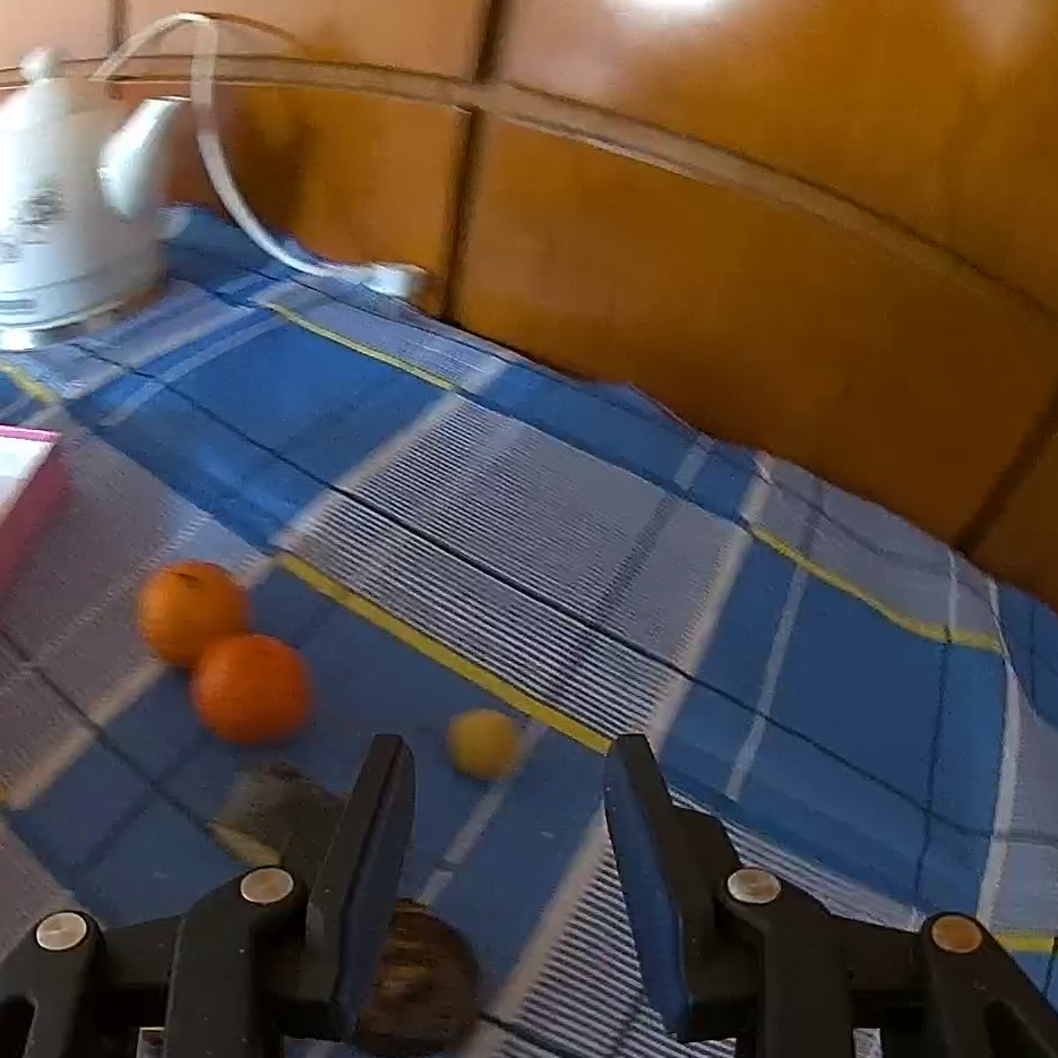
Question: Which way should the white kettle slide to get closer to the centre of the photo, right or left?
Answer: Right.

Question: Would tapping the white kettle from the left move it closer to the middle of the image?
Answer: Yes.

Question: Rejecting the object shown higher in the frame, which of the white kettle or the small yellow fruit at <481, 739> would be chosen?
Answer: The small yellow fruit.

